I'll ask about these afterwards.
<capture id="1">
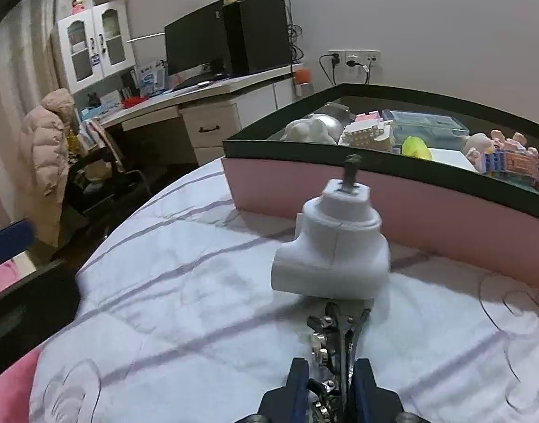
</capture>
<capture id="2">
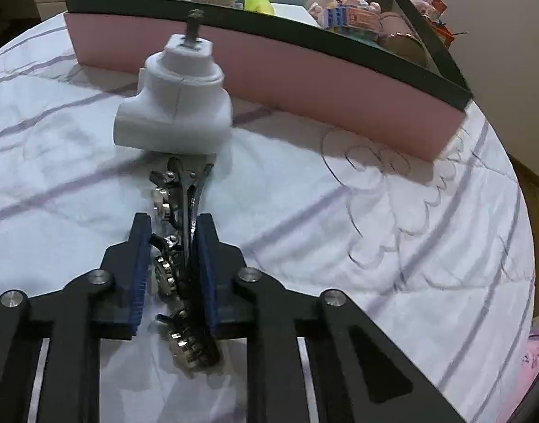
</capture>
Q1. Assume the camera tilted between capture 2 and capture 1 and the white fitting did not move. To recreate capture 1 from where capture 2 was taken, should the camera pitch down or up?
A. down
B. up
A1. B.

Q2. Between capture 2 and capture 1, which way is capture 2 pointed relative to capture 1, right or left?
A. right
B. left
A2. A.

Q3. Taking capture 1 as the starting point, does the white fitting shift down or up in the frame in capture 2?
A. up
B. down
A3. A.

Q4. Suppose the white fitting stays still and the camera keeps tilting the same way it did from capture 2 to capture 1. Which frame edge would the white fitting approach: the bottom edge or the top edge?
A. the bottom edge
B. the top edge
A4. A.

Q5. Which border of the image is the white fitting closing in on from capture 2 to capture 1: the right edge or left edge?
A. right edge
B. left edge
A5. A.

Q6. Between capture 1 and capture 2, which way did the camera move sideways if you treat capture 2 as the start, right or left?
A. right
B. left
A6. B.

